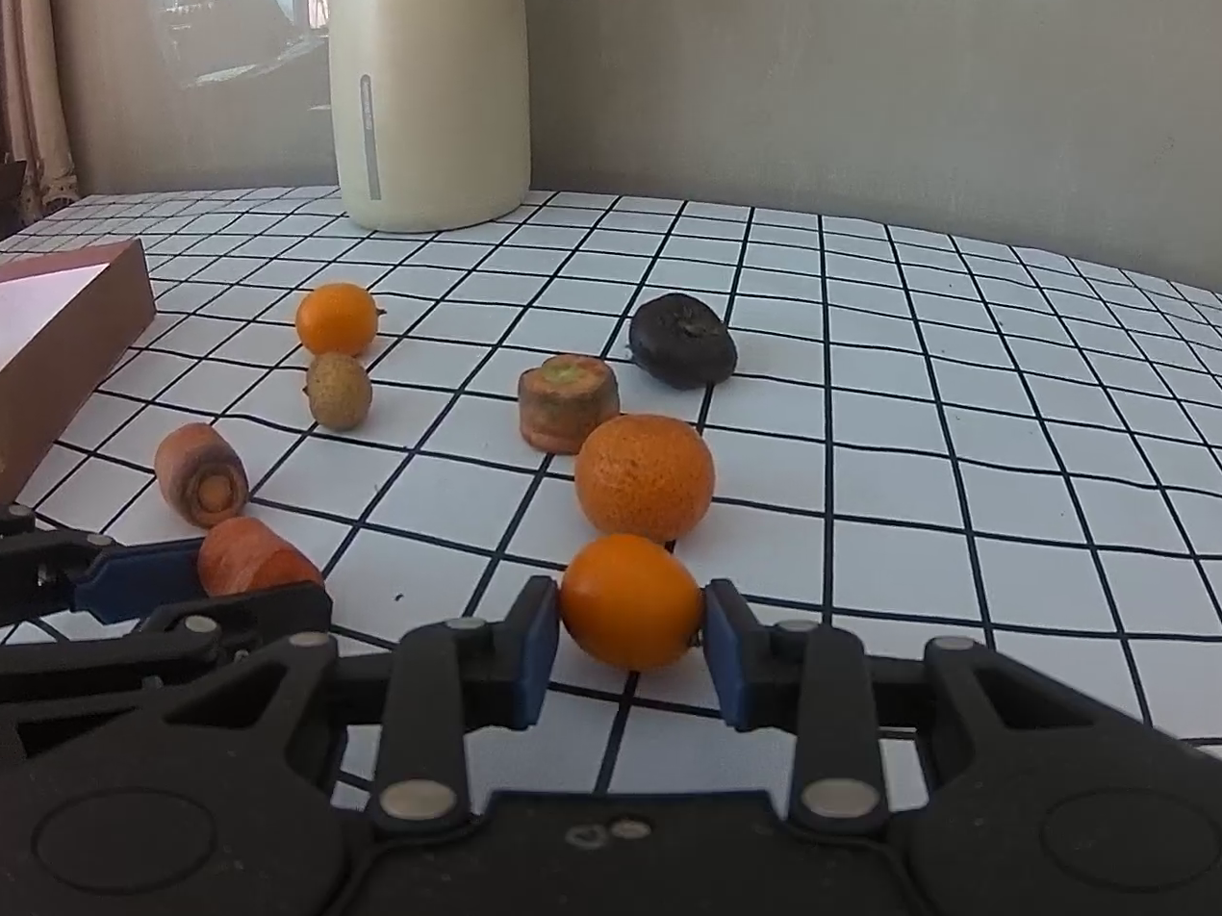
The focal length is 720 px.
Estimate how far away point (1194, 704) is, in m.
0.15
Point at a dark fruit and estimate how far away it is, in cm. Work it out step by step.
Location: (678, 339)
Opposite edges: (629, 341), (733, 341)
Span in the image = 733 - 629 = 104 px
Real span: about 4.1 cm
Depth = focal length * real span / span in the image = 720 * 4.1 / 104 = 28.4 cm
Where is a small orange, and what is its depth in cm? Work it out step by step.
Location: (630, 603)
Opposite edges: (564, 571), (694, 633)
Span in the image = sqrt((694 - 564)^2 + (633 - 571)^2) = 144 px
Real span: about 2.9 cm
Depth = focal length * real span / span in the image = 720 * 2.9 / 144 = 14.5 cm
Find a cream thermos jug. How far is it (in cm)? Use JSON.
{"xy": [427, 12], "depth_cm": 36.2}
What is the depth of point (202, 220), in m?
0.49
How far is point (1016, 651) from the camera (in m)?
0.17
